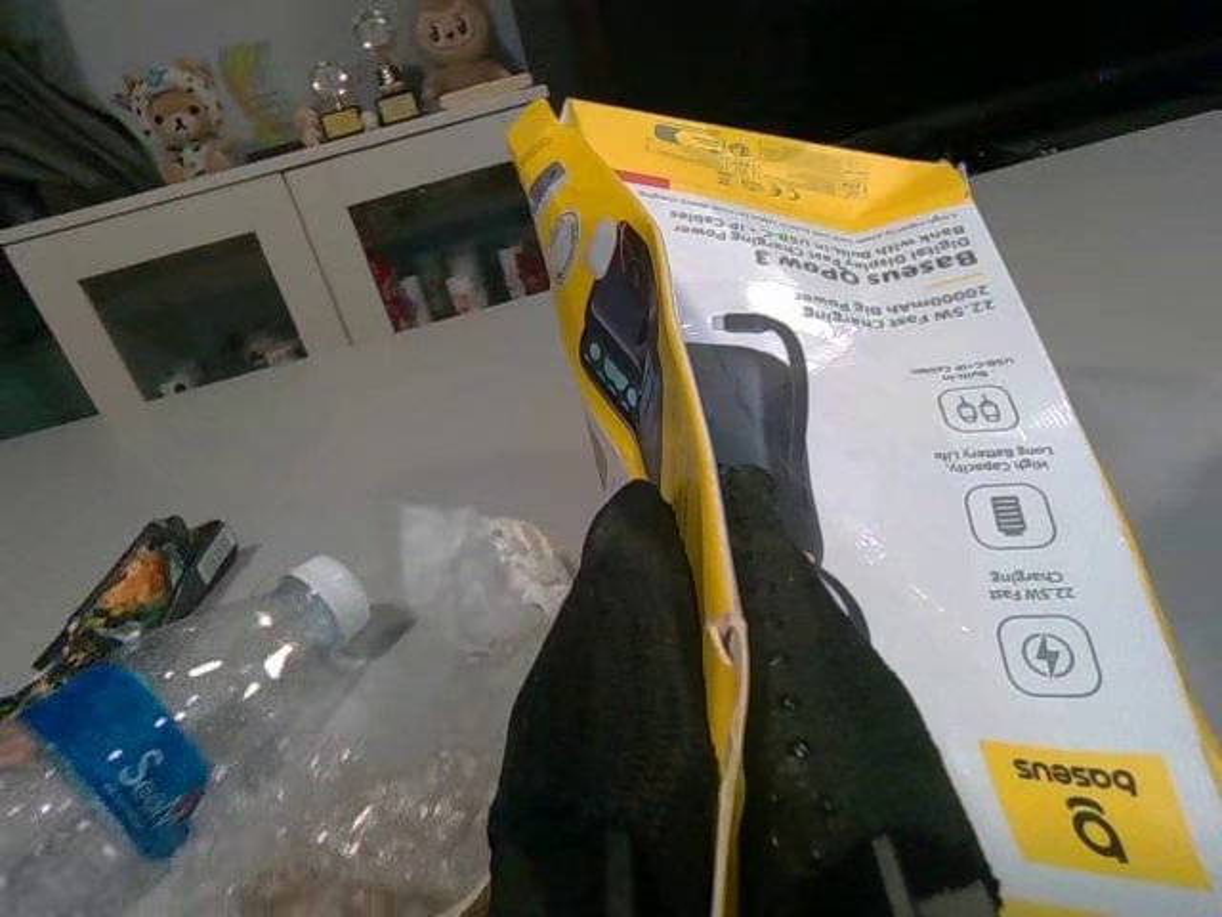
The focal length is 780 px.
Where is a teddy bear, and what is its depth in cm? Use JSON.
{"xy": [172, 100], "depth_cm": 116.5}
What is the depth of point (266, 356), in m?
1.148
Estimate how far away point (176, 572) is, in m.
0.321
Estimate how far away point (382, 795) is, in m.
0.194
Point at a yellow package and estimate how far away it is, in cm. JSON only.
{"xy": [821, 272], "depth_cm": 16.9}
